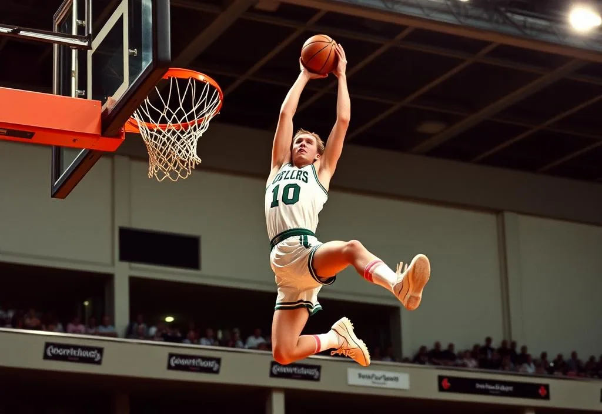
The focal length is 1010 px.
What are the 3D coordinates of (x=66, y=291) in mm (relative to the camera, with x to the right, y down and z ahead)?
(-5357, 1929, 23047)

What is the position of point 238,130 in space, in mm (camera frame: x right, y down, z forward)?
(-1474, -1823, 23953)

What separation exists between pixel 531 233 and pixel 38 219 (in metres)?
12.7

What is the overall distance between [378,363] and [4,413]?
310 inches

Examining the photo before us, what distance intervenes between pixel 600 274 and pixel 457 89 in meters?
7.85

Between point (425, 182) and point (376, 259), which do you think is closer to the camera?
point (376, 259)

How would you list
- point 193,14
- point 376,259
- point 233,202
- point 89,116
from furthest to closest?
point 233,202, point 193,14, point 89,116, point 376,259

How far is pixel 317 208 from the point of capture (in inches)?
350

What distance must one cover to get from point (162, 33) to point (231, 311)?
17.3 meters

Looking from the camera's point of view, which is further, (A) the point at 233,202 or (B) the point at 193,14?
(A) the point at 233,202

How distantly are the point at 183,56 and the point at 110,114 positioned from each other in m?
11.0

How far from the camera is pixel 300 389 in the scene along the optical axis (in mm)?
20750

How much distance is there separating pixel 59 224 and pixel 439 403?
9.22 meters

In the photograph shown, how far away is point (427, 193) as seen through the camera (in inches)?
1009

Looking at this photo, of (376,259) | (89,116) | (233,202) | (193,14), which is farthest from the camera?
(233,202)

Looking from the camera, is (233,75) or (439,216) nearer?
(233,75)

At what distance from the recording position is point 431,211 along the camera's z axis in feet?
84.2

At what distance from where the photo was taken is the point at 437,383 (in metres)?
22.1

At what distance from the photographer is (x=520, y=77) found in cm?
2183

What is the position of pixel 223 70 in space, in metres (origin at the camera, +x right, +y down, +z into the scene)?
(-1.64, -2.87, 21.22)

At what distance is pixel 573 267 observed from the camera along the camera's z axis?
26.8m

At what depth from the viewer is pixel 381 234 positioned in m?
24.8

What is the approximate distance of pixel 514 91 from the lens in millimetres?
22125
